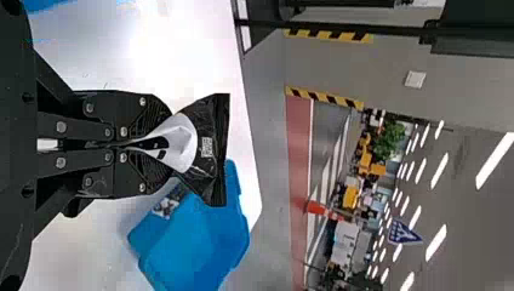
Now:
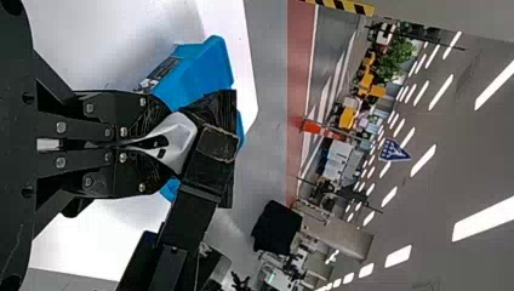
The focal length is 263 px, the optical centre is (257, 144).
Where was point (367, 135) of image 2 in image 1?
[373, 213]
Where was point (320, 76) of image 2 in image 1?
[320, 158]
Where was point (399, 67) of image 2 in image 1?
[395, 146]
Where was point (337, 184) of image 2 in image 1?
[348, 270]
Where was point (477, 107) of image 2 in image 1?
[478, 185]
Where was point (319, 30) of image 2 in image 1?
[315, 118]
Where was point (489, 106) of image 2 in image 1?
[490, 184]
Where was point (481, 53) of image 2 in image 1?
[470, 134]
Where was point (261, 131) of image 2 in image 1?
[264, 215]
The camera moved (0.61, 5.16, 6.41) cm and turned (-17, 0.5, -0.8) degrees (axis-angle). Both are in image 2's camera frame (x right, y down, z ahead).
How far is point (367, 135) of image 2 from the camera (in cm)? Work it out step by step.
Match in image 1: (373, 213)
Lens distortion: small
Without the rotation = (373, 213) rotated by (17, -0.5, 0.8) degrees = (366, 135)
Shift in x = 366 − 367 = -1 px, too small to triangulate
Depth by eye ≈ 934.8 cm
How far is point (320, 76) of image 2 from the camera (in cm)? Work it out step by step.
Match in image 1: (320, 158)
Lens distortion: small
Without the rotation = (320, 158) rotated by (17, -0.5, 0.8) degrees = (320, 80)
Shift in y = 80 − 76 = 4 px, too small to triangulate
Depth by eye ≈ 498.9 cm
